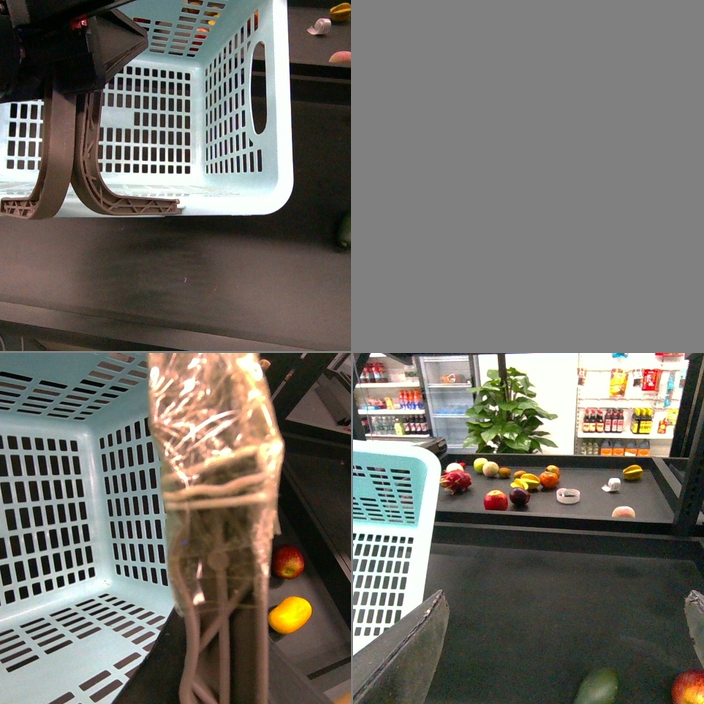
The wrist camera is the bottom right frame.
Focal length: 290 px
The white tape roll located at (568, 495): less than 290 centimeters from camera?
Yes
